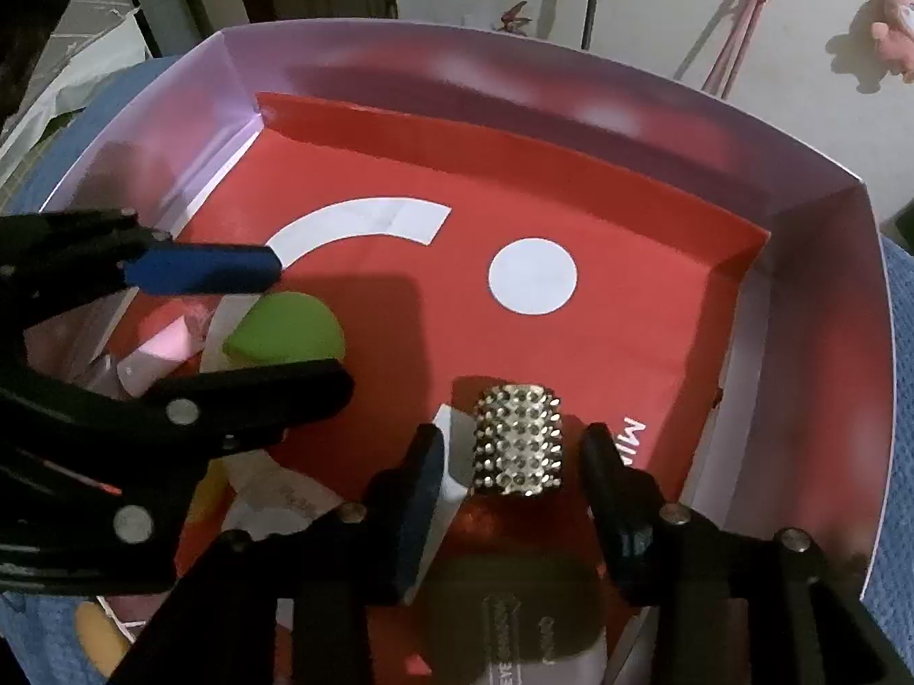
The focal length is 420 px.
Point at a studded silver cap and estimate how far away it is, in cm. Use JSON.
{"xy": [520, 438], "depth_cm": 10.7}
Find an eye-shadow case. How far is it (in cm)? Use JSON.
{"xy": [520, 634], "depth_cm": 8.7}
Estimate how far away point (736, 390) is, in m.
0.132
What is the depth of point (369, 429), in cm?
13.1
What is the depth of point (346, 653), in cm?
4.3
